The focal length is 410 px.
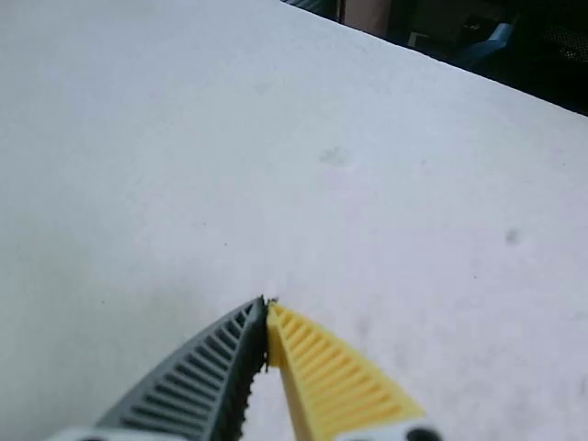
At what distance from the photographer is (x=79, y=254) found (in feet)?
0.779

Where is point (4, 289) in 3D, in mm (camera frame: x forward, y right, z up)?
(220, -154, -36)

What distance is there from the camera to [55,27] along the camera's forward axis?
402mm

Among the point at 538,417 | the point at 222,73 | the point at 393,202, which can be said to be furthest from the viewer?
the point at 222,73

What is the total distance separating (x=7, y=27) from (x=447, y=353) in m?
0.473

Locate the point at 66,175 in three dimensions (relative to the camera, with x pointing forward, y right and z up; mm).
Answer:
(277, -152, 32)

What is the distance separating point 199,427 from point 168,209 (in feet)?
0.658

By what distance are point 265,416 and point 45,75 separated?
329 millimetres

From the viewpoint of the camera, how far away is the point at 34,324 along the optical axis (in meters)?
0.209

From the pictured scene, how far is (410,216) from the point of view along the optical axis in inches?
10.94

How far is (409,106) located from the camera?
0.365m

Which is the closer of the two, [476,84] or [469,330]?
[469,330]

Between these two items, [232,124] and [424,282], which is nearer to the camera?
[424,282]

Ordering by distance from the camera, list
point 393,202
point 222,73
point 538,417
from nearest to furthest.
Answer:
point 538,417 → point 393,202 → point 222,73

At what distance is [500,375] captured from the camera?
0.210 metres

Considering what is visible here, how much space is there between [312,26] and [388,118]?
169 mm

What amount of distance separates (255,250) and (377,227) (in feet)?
0.264

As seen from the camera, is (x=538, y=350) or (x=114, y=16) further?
(x=114, y=16)

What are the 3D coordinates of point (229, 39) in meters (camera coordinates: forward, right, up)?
(0.415, -0.066, 0.183)

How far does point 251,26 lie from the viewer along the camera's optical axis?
0.436m

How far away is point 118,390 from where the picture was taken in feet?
0.627

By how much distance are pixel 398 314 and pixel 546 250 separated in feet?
0.385

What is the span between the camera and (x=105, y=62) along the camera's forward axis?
1.212 ft
